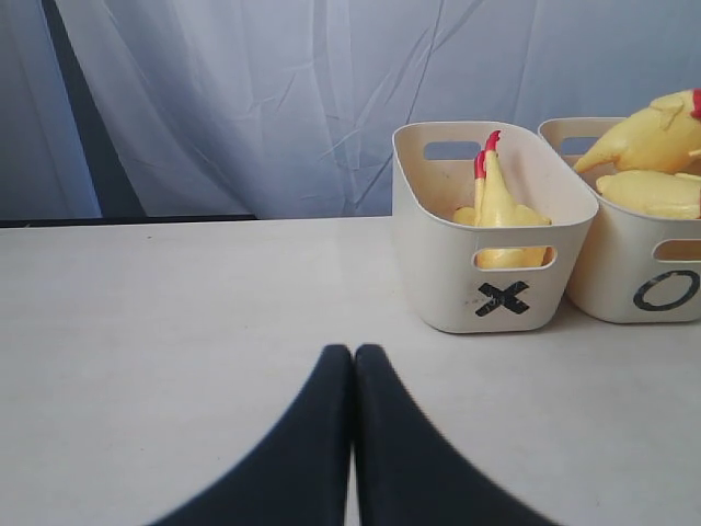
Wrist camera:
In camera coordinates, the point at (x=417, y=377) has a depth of 52.2 centimeters.
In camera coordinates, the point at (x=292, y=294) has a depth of 62.0 centimeters.
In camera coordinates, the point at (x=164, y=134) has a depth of 92.8 centimeters.
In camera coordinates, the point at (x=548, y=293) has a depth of 54.4 centimeters.
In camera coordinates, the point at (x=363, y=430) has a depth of 8.6 centimeters.
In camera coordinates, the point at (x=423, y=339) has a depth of 56.6 centimeters.
